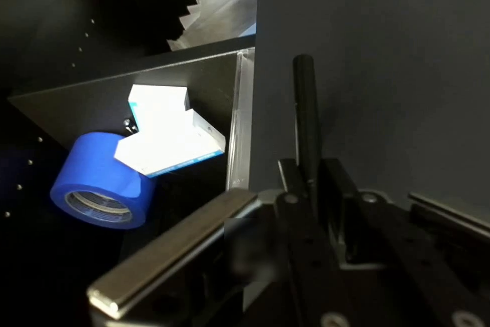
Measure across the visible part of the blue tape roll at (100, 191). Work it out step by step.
Real size ~ 10.2 cm
Edges: (66, 160), (150, 202)
Size in the image = sqrt((150 - 66)**2 + (202 - 160)**2) = 94 px
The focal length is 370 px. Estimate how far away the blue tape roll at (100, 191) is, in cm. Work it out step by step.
Depth = focal length * real size / size in the image = 370 * 10.2 / 94 = 40.1 cm
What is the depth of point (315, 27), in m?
0.253
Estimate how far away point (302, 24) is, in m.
0.258
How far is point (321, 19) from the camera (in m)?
0.255
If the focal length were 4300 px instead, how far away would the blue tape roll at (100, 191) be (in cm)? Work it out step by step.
Depth = focal length * real size / size in the image = 4300 * 10.2 / 94 = 466.6 cm
